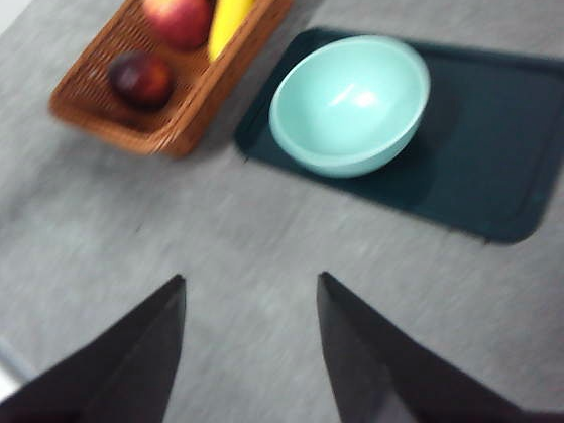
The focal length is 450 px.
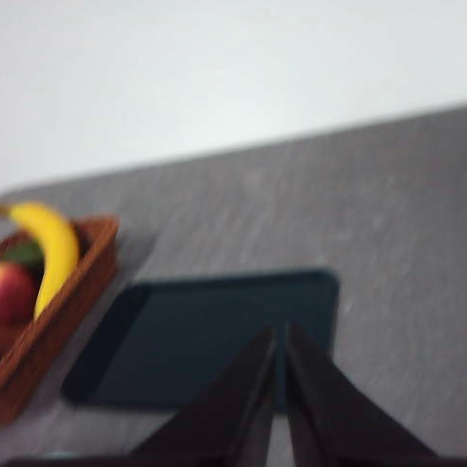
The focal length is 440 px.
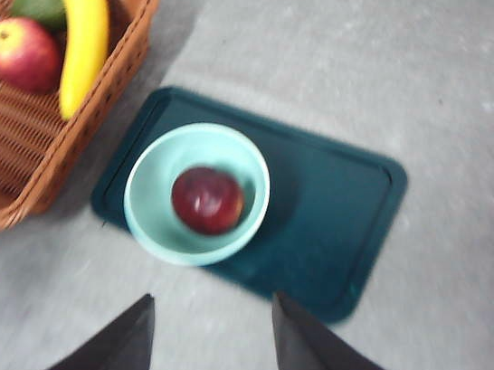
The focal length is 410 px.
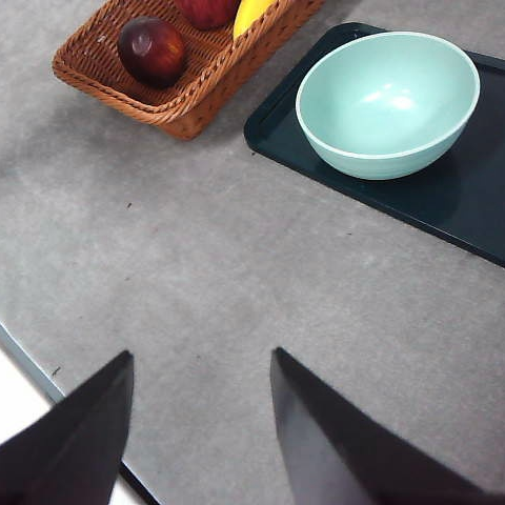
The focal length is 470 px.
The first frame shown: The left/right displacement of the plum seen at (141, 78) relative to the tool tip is 11 centimetres left.
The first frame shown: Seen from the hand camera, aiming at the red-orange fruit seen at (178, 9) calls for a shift up.
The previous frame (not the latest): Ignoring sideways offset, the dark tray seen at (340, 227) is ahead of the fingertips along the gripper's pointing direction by 22 centimetres.
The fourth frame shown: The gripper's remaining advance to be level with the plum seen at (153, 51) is 39 centimetres.
